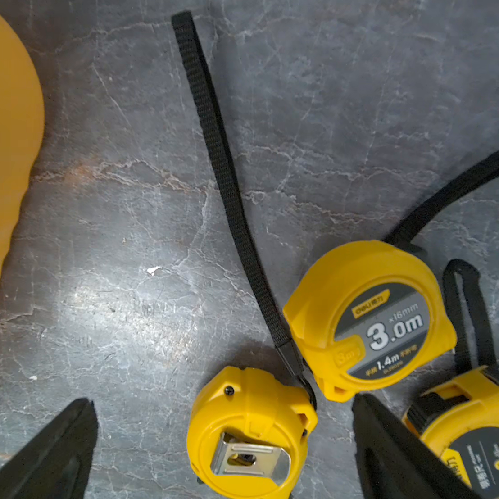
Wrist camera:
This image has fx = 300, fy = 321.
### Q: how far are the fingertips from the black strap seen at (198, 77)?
The fingertips are 119 mm from the black strap seen at (198, 77).

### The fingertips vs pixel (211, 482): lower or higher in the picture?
In the picture, the fingertips appear higher than pixel (211, 482).

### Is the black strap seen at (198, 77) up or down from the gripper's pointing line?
In the gripper frame, the vertical direction toward the black strap seen at (198, 77) is up.

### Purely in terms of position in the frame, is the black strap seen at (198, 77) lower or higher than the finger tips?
In the frame, the black strap seen at (198, 77) appears higher than the finger tips.

